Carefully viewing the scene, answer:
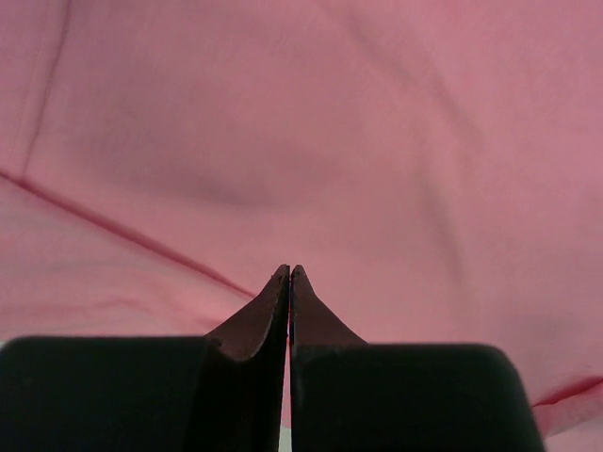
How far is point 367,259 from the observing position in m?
0.195

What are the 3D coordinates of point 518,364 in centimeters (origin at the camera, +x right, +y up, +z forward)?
(14.8, -9.5, 25.5)

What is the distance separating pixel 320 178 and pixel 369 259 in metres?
0.055

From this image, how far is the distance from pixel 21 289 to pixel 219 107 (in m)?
0.143

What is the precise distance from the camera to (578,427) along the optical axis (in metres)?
0.310

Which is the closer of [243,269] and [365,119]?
[365,119]

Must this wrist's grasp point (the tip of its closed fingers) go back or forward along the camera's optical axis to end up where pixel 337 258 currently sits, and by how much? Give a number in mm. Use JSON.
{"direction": "forward", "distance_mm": 45}

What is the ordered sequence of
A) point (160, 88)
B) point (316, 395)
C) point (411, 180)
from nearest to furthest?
point (316, 395), point (160, 88), point (411, 180)

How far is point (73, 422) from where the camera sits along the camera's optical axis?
0.029 metres

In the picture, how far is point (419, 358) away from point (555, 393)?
1.069 feet

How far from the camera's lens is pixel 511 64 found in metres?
0.151

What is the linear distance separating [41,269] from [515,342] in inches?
11.15

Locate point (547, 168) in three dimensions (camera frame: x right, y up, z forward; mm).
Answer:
(117, 30, 177)

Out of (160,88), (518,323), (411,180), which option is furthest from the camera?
(518,323)

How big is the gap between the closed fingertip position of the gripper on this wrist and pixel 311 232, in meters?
0.043

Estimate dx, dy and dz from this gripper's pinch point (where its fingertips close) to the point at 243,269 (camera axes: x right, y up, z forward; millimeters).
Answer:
(-25, 3, 44)

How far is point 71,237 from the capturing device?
0.570ft

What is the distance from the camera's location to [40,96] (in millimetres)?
141

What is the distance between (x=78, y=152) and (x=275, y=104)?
0.085 m

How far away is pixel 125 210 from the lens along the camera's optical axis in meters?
0.169

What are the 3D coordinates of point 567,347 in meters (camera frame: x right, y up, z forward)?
(0.178, -0.081, 0.249)

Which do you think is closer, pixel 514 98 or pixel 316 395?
pixel 316 395

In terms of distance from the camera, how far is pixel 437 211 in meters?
0.183

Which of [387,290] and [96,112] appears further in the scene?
[387,290]

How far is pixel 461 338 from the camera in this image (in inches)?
9.22

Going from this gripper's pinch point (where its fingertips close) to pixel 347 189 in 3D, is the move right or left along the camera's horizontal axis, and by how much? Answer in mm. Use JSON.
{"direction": "right", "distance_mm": 27}

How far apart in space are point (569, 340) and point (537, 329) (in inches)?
1.18
